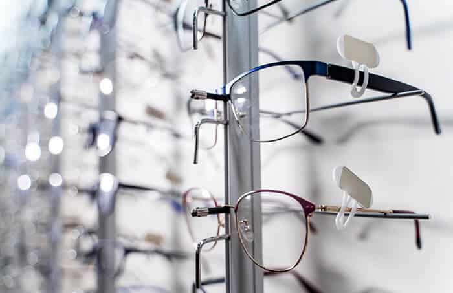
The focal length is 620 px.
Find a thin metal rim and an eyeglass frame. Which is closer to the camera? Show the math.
Thin metal rim: at (243, 240), depth ≈ 32.4 cm
Eyeglass frame: at (320, 72), depth ≈ 29.0 cm
Depths: 29.0 < 32.4
Closer to the camera: eyeglass frame
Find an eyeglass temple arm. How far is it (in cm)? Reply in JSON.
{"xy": [380, 87], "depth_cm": 29.8}
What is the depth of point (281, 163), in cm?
37.9
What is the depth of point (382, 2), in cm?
33.2
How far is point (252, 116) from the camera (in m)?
0.328
